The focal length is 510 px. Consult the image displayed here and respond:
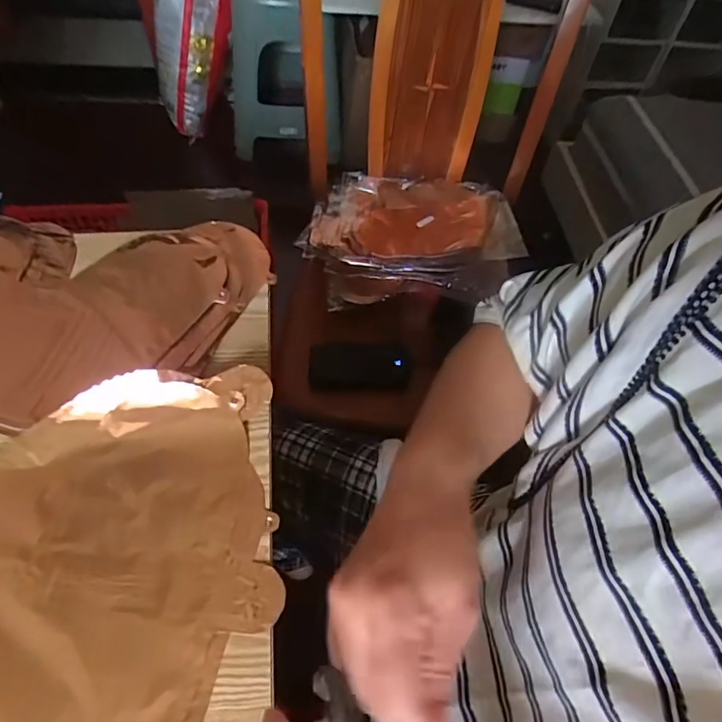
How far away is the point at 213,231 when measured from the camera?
50.9cm

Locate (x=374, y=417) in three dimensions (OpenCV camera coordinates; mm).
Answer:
(21, 89, 795)

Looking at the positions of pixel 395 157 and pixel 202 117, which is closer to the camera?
pixel 395 157

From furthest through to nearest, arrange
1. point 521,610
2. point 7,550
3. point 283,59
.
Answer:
point 283,59 > point 7,550 > point 521,610

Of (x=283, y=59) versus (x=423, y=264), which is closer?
(x=423, y=264)

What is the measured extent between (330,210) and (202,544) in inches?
28.46

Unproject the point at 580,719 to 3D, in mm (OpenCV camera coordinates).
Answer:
(106, 173, 244)

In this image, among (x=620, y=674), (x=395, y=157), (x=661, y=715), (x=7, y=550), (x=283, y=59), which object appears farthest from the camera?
(x=283, y=59)

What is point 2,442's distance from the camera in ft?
1.221

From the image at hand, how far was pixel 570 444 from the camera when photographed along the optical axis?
1.013ft

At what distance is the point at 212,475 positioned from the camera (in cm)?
36.2

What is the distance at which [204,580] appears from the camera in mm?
325

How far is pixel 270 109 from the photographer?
1.951 m

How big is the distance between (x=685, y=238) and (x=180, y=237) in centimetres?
43.1

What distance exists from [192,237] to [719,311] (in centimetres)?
44.4

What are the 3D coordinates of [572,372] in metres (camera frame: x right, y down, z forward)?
(0.123, 0.007, 0.295)

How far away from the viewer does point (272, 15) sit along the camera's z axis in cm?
183.7

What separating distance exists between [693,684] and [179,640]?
10.50 inches

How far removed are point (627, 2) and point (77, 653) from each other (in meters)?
2.747

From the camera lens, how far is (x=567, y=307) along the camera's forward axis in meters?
0.311

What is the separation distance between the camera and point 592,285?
0.984 feet

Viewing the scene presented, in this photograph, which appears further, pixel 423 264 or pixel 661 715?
pixel 423 264

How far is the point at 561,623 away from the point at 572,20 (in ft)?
2.933
